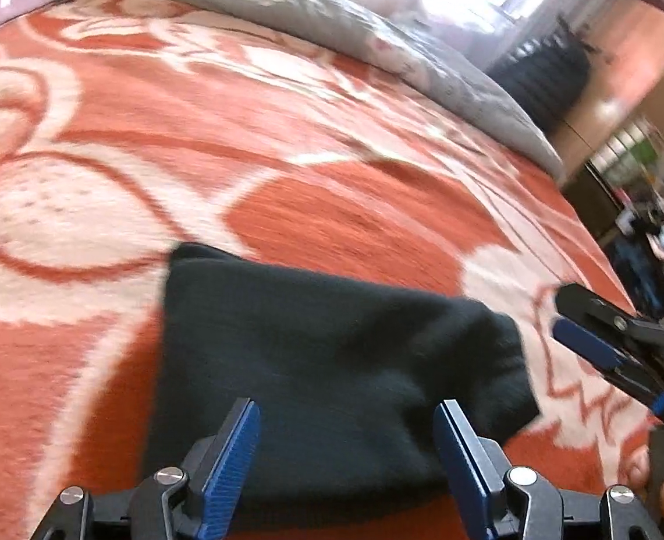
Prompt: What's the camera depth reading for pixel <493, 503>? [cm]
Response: 6.3 centimetres

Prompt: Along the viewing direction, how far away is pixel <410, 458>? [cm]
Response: 16.0 centimetres

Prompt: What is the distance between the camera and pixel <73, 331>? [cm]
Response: 19.5 centimetres

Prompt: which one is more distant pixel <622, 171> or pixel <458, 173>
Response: pixel <622, 171>

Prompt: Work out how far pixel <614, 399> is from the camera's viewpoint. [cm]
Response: 41.0 centimetres

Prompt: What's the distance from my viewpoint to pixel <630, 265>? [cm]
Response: 153.3 centimetres

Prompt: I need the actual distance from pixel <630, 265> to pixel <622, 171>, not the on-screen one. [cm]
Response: 59.5 centimetres

